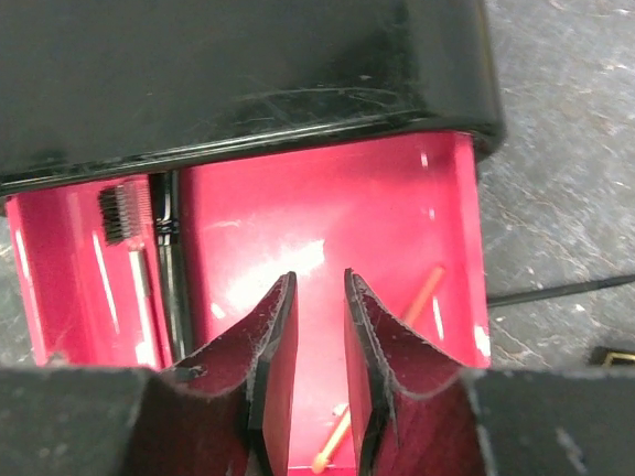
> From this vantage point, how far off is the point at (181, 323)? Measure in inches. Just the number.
7.8
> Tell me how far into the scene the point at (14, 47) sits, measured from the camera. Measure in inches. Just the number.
6.4
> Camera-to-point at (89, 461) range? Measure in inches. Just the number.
1.2
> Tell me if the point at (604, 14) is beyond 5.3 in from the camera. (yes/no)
Yes
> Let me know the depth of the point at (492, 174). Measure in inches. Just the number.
12.1
